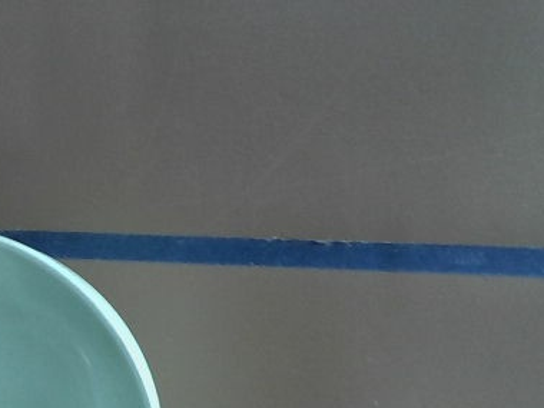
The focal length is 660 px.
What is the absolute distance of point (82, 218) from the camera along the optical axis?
236mm

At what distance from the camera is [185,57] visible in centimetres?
23.6

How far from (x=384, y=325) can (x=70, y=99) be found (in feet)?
0.454

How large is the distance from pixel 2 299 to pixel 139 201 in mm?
58

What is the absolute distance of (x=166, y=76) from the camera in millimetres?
236

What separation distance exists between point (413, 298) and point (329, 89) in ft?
0.257

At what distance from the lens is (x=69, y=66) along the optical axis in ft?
0.777

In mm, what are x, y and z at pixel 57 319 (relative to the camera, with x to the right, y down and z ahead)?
(-72, 39, 218)

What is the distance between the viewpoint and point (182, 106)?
0.236 m

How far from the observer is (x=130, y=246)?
9.31 inches

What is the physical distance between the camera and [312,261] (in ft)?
0.773

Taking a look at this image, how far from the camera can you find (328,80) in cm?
23.6

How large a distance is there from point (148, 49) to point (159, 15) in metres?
0.013

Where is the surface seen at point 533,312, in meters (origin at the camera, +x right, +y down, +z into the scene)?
(0.089, 0.037, 0.235)

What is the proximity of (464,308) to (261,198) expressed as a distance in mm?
80

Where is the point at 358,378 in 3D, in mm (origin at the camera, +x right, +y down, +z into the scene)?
(30, 61, 236)

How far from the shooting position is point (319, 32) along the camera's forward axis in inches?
9.27
